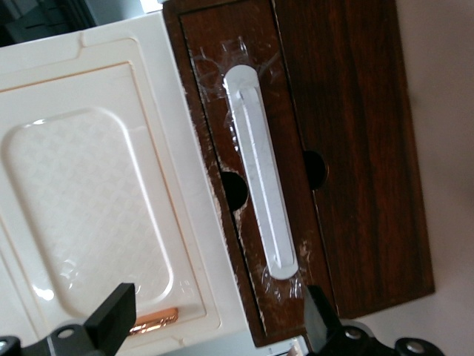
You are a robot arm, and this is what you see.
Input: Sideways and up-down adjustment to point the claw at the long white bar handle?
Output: 3.0 cm right; 4.7 cm up
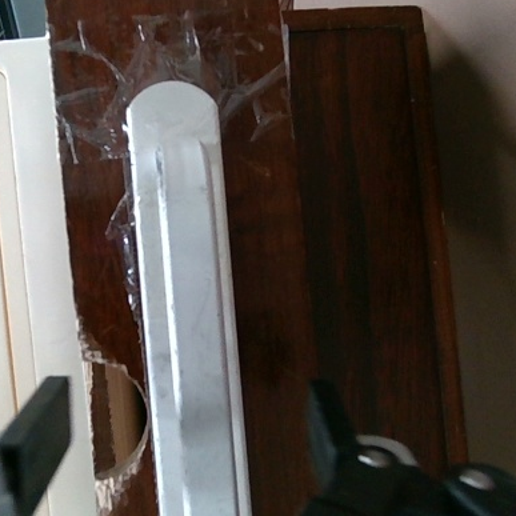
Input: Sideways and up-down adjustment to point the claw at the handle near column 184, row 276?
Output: 0.3 cm right; 3.6 cm up
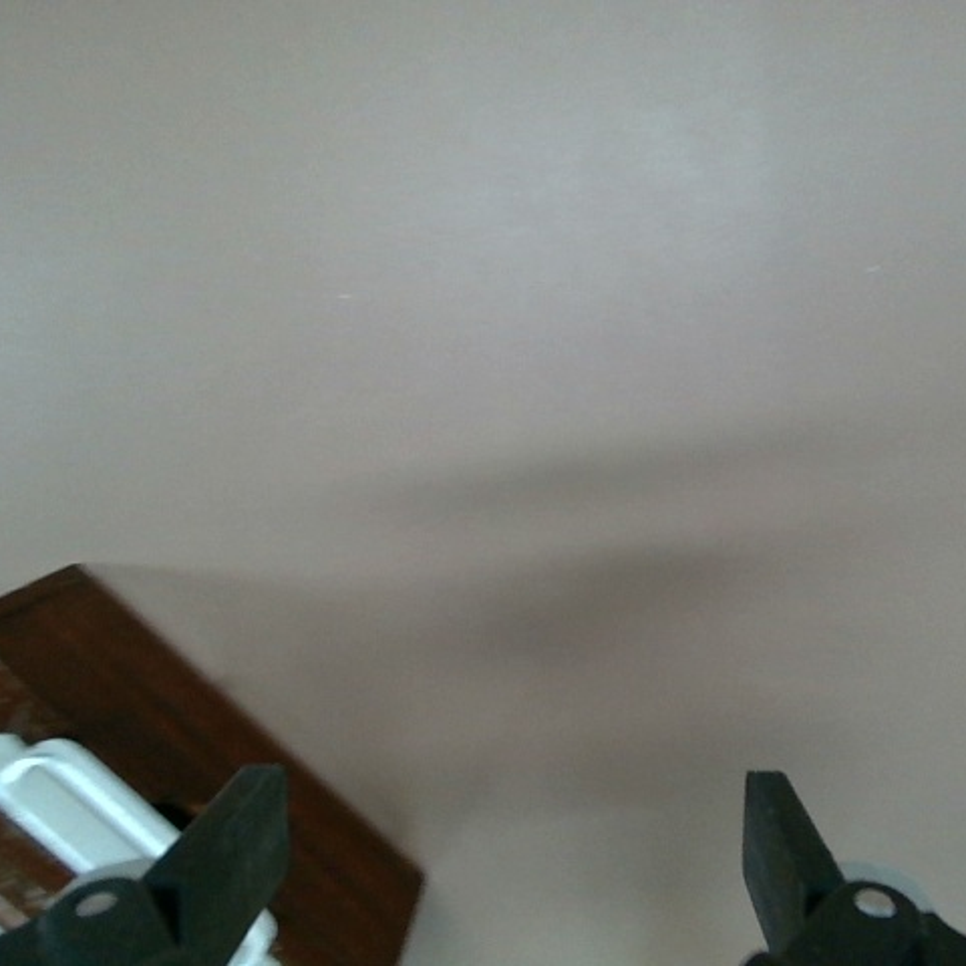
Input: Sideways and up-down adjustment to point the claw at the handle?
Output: 25.9 cm left; 14.0 cm down
